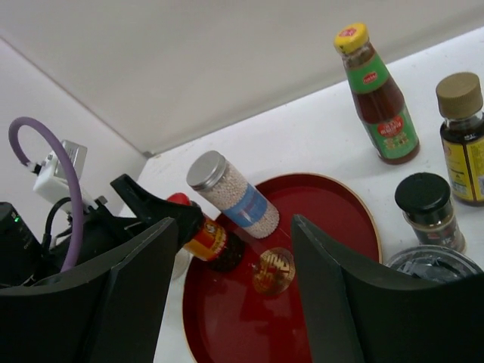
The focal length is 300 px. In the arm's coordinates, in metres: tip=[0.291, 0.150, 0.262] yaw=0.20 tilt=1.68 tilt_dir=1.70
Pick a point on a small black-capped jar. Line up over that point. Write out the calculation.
Small black-capped jar: pixel (427, 212)
Going straight down, the gripper lands at: (387, 353)
Gap right in the image ≈ 0.087 m
Gap up in the image ≈ 0.060 m
Image right, in the arm's axes = (cos(yaw), sin(yaw)) = (cos(0.20), sin(0.20)) = (0.980, 0.199)
Image up, in the arm's axes = (-sin(yaw), cos(yaw)) = (-0.199, 0.980)
Move = gap right × image right + gap up × image up = 0.087 × (0.980, 0.199) + 0.060 × (-0.199, 0.980) = (0.073, 0.076) m
Target = tip + move = (0.291, 0.150) + (0.073, 0.076) = (0.364, 0.226) m
Distance to move = √(0.073² + 0.076²) = 0.105 m
Lined up to begin with (within 0.02 m)? 0.105 ≥ 0.02, so no
